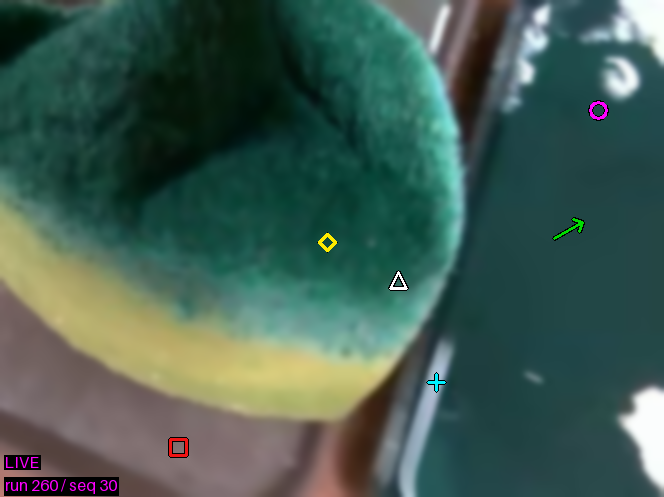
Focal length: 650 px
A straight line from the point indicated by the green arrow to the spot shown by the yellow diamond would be 23.2 cm long.
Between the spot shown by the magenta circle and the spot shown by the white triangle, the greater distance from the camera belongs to the spot shown by the magenta circle.
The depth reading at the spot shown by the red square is 27.6 cm.
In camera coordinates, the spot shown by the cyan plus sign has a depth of 26.8 cm.
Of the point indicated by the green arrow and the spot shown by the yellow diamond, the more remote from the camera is the point indicated by the green arrow.
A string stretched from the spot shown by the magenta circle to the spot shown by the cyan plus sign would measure 13.0 cm.
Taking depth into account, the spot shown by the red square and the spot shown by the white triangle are 23.6 cm apart.
